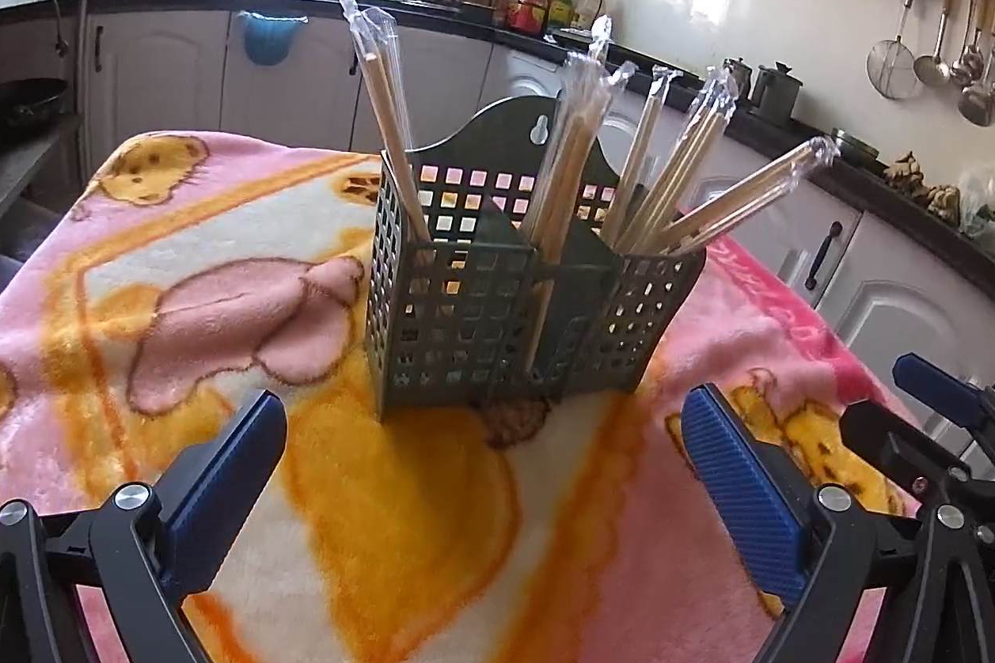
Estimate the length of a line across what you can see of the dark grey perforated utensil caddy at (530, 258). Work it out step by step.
Physical span ≈ 17.4 cm
Edges: (515, 97), (544, 396)
Apparent span = √((544 - 515)² + (396 - 97)²) = 300 px
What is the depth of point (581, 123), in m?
0.165
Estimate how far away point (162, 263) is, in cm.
30.8
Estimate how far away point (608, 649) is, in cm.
15.3
